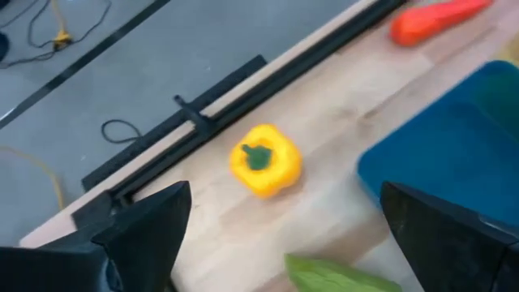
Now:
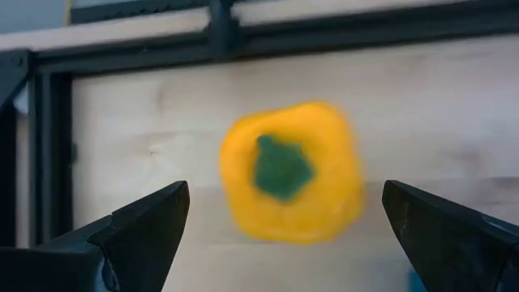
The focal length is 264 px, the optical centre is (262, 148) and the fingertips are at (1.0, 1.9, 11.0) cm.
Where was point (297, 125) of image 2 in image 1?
[255, 137]
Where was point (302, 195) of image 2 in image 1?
[272, 162]
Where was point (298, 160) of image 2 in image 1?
[262, 150]
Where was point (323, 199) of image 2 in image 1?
[281, 159]
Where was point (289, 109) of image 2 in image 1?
[248, 133]
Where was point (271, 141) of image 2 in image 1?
[248, 148]
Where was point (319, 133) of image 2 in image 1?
[265, 135]
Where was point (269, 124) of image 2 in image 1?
[243, 142]
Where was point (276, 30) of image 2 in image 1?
[227, 110]
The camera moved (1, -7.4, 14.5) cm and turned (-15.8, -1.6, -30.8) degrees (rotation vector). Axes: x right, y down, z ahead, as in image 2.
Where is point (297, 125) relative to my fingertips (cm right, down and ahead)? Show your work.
In image 1: (255, 137)
Lens distortion: small
Without the rotation = (255, 137) rotated by (15.8, 1.6, 30.8) degrees = (289, 65)
Shift in y = 65 − 125 = -60 px
Pixels from centre = 65 − 148 = -83 px
Depth = (focal length × move down − pixels from centre × move ahead) ÷ shift = (264 × (-7.4) − (-83) × 14.5) ÷ (-60) = (-1953.6 − (-1203.5)) ÷ (-60) = -750.1 ÷ (-60) = 12.5 cm
Right of the camera = (x − centre x) × depth ÷ focal length = (297 − 262) × 12.5 ÷ 264 = 1.7 cm
Down from the camera = (y − centre y) × depth ÷ focal length = (125 − 148) × 12.5 ÷ 264 = -1.1 cm
From the fingertips = (right, down, depth) − fingertips = (1.7, -1.1, 12.5) − (1.0, 1.9, 11.0) = (0.7, -3.0, 1.5) cm
Between the fingers? no
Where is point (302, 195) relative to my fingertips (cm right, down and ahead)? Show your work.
In image 1: (272, 162)
Lens distortion: small
Without the rotation = (272, 162) rotated by (15.8, 1.6, 30.8) degrees = (290, 97)
Shift in y = 97 − 195 = -98 px
Pixels from centre = 97 − 148 = -51 px
Depth = (focal length × move down − pixels from centre × move ahead) ÷ shift = (264 × (-7.4) − (-51) × 14.5) ÷ (-98) = (-1953.6 − (-739.5)) ÷ (-98) = -1214.1 ÷ (-98) = 12.4 cm
Right of the camera = (x − centre x) × depth ÷ focal length = (302 − 262) × 12.4 ÷ 264 = 1.9 cm
Down from the camera = (y − centre y) × depth ÷ focal length = (195 − 148) × 12.4 ÷ 264 = 2.2 cm
From the fingertips = (right, down, depth) − fingertips = (1.9, 2.2, 12.4) − (1.0, 1.9, 11.0) = (0.9, 0.3, 1.4) cm
Between the fingers? maybe
